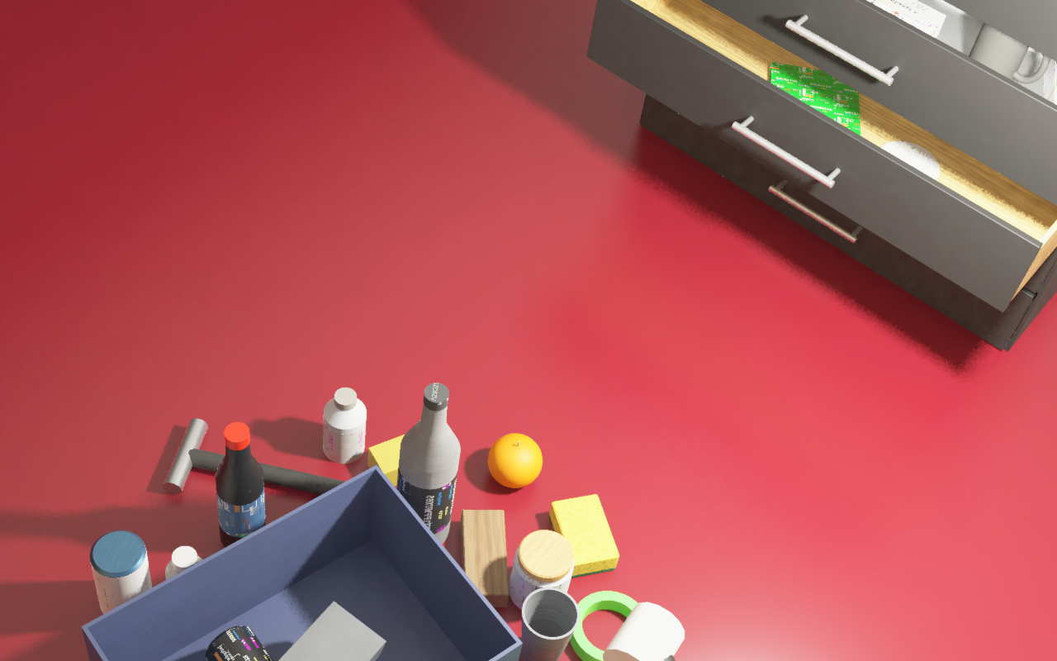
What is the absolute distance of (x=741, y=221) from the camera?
2.416 meters

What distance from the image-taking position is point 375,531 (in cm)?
190.8

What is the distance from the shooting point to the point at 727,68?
203.2cm

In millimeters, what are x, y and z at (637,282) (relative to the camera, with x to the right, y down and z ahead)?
(174, -76, 2299)

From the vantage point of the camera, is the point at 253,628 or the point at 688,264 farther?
the point at 688,264

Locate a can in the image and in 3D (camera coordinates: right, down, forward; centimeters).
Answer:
(119,568), at (-49.0, 28.5, 173.1)

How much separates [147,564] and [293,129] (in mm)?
913

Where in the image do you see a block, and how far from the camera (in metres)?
(485,553), 1.908 metres

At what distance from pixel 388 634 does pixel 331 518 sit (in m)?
0.169

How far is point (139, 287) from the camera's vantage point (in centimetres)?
217.2

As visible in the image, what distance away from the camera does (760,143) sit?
6.628ft

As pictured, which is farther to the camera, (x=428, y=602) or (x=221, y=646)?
(x=428, y=602)

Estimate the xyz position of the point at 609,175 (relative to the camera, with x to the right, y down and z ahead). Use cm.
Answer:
(13.7, -26.3, 245.1)

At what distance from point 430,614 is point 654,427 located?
0.456m

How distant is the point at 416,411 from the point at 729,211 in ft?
2.245

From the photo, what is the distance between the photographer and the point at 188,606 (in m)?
1.741

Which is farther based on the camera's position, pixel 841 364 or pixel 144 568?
pixel 841 364

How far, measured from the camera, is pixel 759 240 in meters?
2.392

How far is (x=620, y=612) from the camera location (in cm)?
191.1
